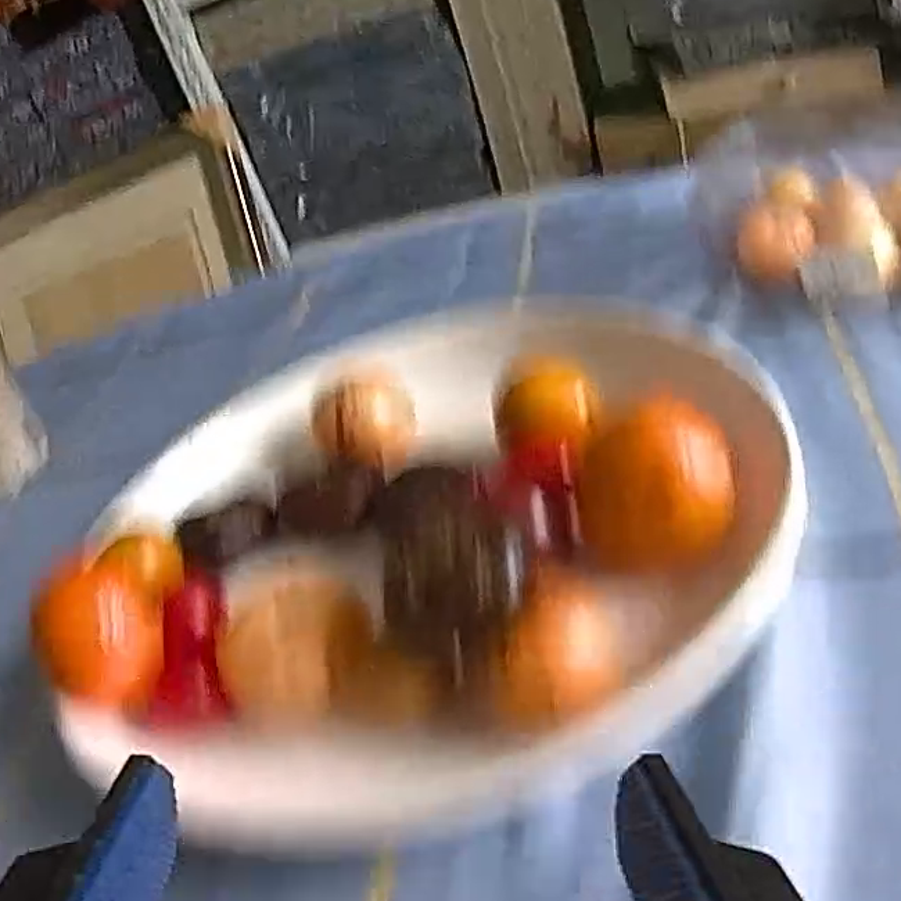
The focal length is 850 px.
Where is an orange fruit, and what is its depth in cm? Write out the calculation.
Position in the image: (656, 494)
Edges: (645, 400), (665, 567)
Size in the image = sqrt((665 - 645)**2 + (567 - 400)**2) = 168 px
Actual size ~ 4.8 cm
Depth = focal length * actual size / size in the image = 850 * 4.8 / 168 = 24.3 cm
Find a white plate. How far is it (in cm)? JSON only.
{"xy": [424, 770], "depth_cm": 22.4}
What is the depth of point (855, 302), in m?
0.34
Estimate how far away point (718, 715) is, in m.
0.21
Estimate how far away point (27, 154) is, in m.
1.44
